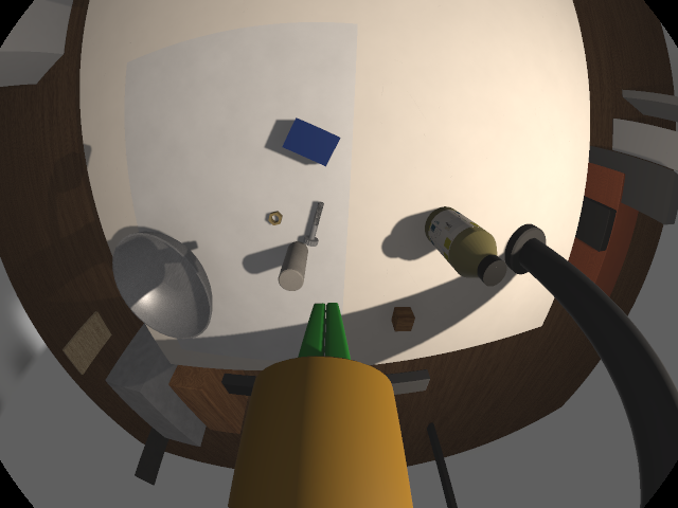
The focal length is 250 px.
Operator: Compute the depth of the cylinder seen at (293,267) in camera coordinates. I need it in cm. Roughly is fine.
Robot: 27 centimetres or so.
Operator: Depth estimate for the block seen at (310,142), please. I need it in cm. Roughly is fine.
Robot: I'd say 24 centimetres.
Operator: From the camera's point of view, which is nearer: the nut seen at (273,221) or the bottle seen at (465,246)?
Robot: Pretty sure it's the bottle.
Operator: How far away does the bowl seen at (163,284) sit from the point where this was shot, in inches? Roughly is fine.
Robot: Looks like 14 inches.
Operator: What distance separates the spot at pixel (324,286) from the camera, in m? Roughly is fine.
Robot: Its depth is about 0.36 metres.
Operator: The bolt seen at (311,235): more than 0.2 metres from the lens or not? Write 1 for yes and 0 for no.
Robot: 1
